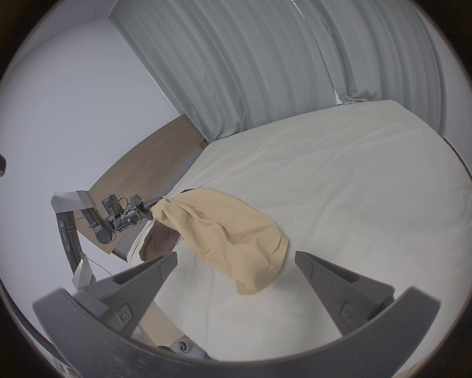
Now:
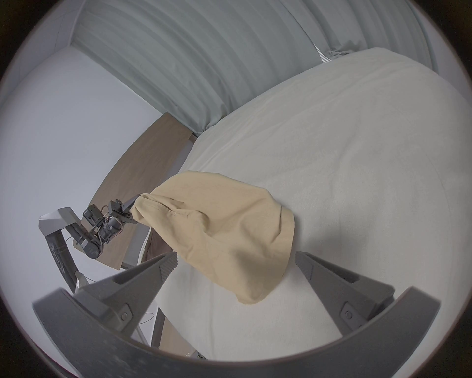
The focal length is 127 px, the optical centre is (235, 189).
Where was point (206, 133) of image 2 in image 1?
[217, 143]
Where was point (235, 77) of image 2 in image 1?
[256, 100]
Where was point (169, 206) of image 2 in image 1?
[192, 214]
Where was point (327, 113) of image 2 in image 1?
[327, 162]
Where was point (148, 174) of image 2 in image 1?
[156, 170]
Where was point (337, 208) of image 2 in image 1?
[315, 240]
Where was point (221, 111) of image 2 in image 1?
[235, 127]
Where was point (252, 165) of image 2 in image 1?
[259, 191]
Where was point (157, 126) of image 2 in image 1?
[174, 125]
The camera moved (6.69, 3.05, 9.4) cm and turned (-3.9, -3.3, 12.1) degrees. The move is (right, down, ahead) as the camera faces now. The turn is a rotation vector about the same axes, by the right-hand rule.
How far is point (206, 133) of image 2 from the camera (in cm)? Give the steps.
Same point in image 1: (217, 143)
Lens distortion: small
Corrected for the turn = (217, 143) rotated by (3.9, 3.3, -12.1) degrees = (214, 138)
Disparity in x = 214 - 206 = 8 px, too small to triangulate
Depth: about 123.0 cm
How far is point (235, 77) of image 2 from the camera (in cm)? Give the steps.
Same point in image 1: (256, 100)
Lens distortion: too large to triangulate
Depth: about 85.4 cm
